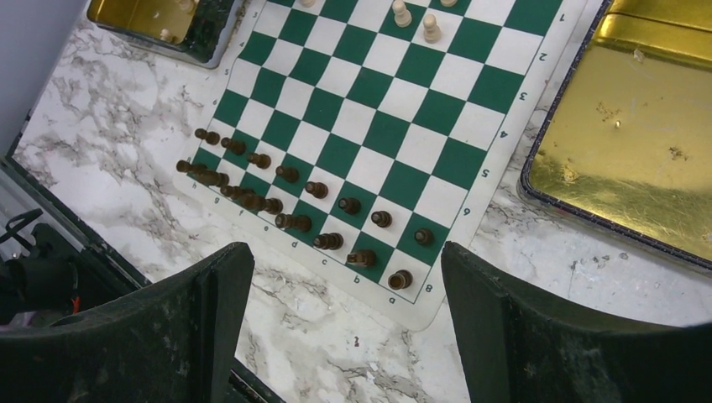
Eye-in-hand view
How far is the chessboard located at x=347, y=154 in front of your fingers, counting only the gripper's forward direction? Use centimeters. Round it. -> 19 cm.
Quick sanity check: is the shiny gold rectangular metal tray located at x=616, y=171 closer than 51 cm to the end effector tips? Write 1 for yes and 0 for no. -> 1
